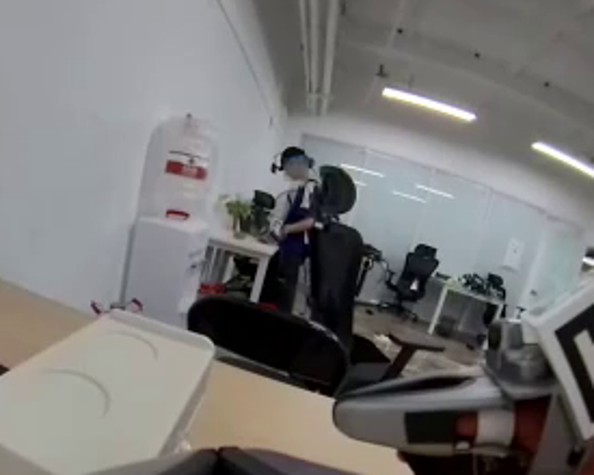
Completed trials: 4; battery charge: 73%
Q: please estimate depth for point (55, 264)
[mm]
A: ~875 mm.
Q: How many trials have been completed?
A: Four trials have been completed.
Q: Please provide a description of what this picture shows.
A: The picture shows a tilted view of an office in which a person wearing a dark cap stands near a white table, with a water dispenser, black chairs, and a wooden-topped desk holding a cream tray-like object in the foreground.
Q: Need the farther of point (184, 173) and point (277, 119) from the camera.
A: Point (277, 119).
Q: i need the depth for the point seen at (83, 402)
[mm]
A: ~184 mm.
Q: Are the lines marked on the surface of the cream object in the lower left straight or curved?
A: Curved
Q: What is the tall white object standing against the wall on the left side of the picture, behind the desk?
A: It is a water dispenser with a large bottle on top.
